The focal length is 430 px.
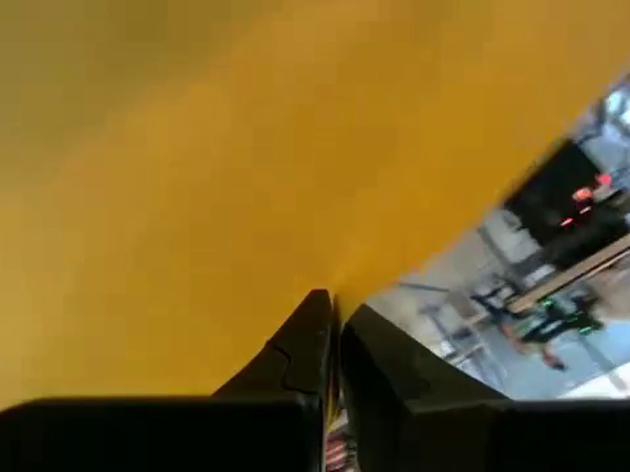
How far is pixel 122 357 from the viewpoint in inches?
6.26

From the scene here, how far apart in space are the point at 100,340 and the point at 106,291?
21 millimetres

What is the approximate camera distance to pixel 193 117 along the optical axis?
0.411 feet

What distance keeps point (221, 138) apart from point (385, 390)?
0.096 metres

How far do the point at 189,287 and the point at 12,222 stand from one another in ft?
0.195

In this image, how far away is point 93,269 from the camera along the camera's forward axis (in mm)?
144

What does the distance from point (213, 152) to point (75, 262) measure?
6.1 cm

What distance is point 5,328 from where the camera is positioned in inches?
5.75

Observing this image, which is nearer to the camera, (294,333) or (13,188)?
(294,333)

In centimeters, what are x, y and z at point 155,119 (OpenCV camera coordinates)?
(-4.6, -3.4, 12.1)

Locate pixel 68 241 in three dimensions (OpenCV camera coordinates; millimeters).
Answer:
(-81, 2, 135)

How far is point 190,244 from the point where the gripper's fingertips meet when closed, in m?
0.065

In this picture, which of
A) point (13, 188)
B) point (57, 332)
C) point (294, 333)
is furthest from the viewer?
point (57, 332)

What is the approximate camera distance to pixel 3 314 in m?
0.143

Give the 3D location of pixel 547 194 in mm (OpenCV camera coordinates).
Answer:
(1579, -281, 2962)

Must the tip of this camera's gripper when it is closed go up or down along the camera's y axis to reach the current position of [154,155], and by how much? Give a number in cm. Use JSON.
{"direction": "up", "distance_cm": 4.4}

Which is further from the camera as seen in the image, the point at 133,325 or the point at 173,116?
the point at 133,325

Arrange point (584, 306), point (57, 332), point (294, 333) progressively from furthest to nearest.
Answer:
point (584, 306)
point (57, 332)
point (294, 333)

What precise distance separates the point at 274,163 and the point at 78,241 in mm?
70

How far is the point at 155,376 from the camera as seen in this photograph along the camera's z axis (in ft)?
0.527

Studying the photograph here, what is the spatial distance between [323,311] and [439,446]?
4.5 cm

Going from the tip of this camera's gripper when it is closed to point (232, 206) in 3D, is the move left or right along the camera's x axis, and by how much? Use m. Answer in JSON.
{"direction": "left", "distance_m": 0.034}

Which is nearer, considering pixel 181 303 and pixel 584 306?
pixel 181 303

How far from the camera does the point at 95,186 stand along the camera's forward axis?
128mm

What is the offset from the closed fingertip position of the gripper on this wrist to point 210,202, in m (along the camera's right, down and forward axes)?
(-0.041, -0.030, 0.035)

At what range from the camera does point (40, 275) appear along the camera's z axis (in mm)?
139

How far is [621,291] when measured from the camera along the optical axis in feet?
10.192
